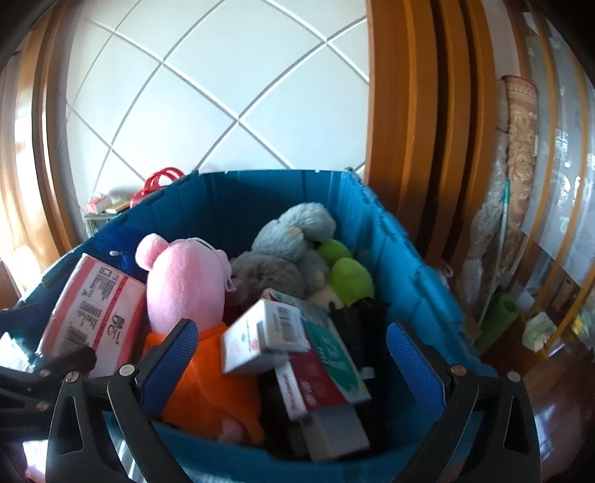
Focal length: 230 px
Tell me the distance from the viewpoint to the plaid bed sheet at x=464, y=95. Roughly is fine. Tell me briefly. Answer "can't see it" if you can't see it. can't see it
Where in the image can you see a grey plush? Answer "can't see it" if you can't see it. x=286, y=253
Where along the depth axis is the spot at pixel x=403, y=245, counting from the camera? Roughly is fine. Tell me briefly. The spot at pixel x=403, y=245 is at a depth of 19 cm.
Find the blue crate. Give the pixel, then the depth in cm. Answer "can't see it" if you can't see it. x=409, y=260, 18 cm
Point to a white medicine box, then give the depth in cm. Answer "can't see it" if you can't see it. x=260, y=342, 11 cm
